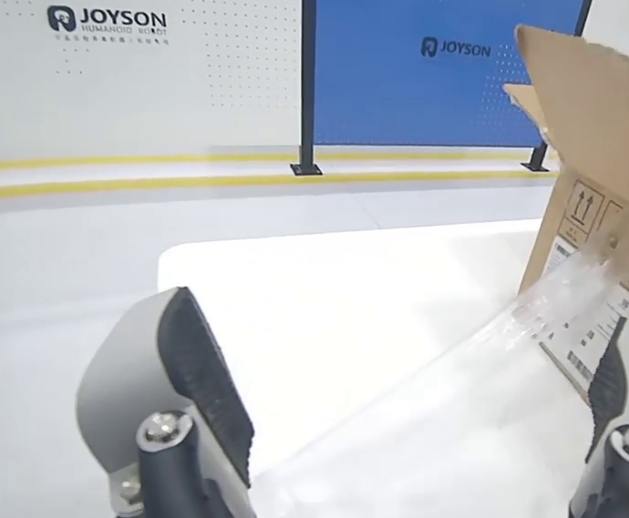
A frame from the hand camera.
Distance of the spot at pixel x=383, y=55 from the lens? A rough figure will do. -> 210 cm or so.
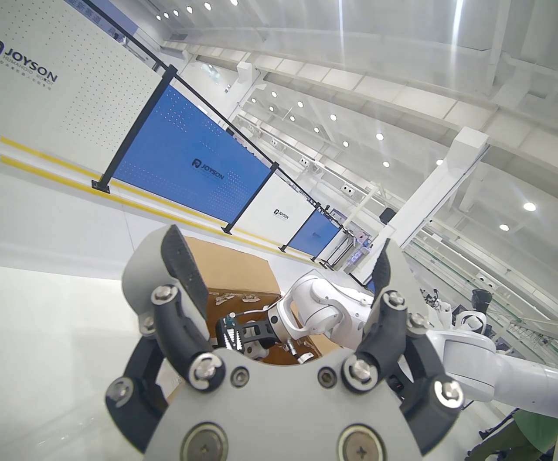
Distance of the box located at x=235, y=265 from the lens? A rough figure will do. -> 52 cm or so.
